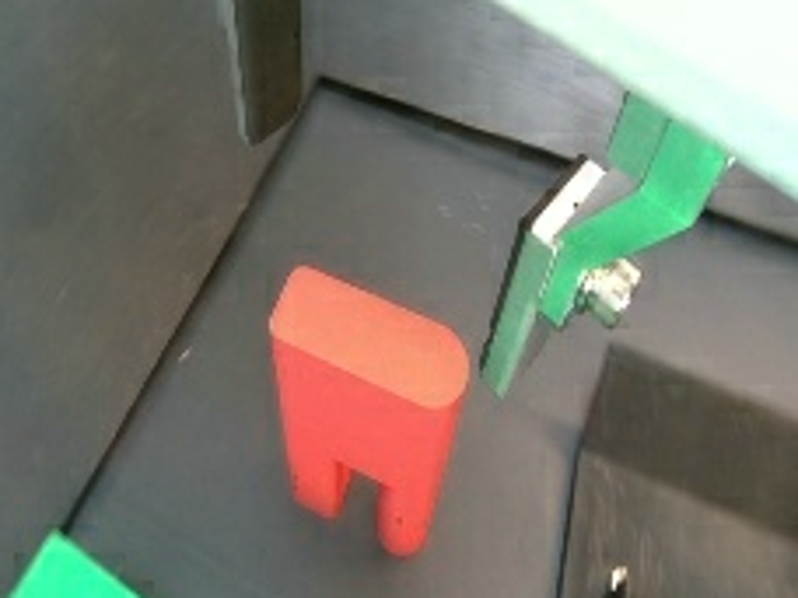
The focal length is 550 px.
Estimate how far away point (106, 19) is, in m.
0.28
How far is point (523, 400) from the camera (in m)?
0.28
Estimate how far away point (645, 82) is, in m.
0.07
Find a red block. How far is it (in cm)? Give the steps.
Location: (372, 386)
Opposite edges: (279, 379), (446, 451)
Apparent size = √((446 - 279)² + (451 - 379)²) = 182 px
True size ≈ 5.9 cm
Depth = focal length · true size / apparent size = 550 · 5.9 / 182 = 17.8 cm
